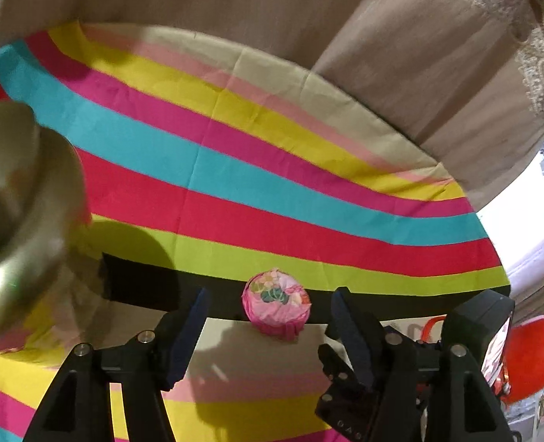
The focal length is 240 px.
Looking at this photo, would you say pixel (211, 215) is nearer to the camera than pixel (357, 411)? Reply YES or NO. NO
Looking at this photo, would you say pixel (259, 145) is nearer to the camera than pixel (381, 235)? Reply YES or NO. YES
Looking at this photo, would you say pixel (429, 64) is nearer to the camera than pixel (404, 104)? Reply YES or NO. YES
